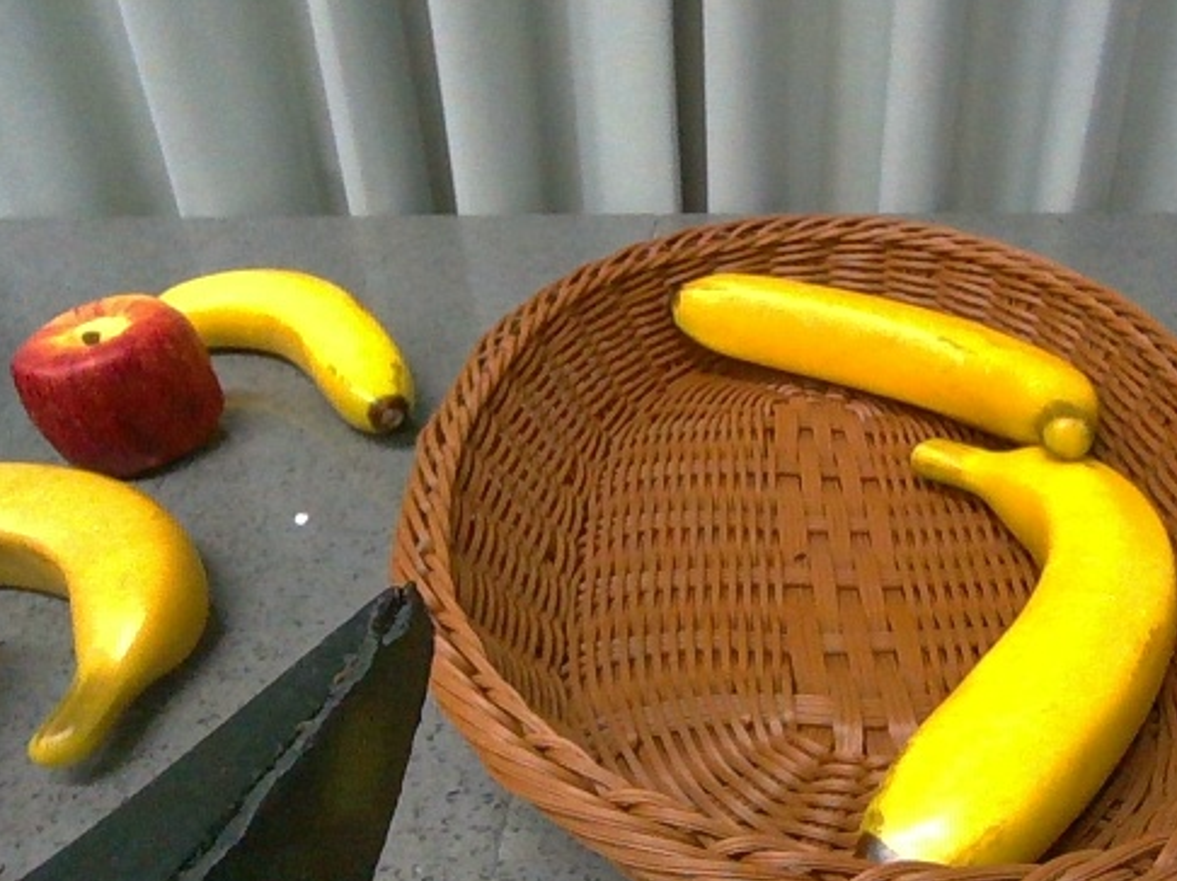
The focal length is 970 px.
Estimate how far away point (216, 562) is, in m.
0.346
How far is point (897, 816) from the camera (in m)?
0.205
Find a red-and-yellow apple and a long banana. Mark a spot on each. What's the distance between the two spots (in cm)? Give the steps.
Red-and-yellow apple: pixel (117, 386), depth ≈ 37.1 cm
Long banana: pixel (909, 352), depth ≈ 38.3 cm
Offset across the image ≈ 30.9 cm
Depth offset = 38.3 − 37.1 = 1.2 cm
Total distance = √(offset across the image² + depth offset²) = √(30.9² + 1.2²) = 30.9 cm
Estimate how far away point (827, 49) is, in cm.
62.9
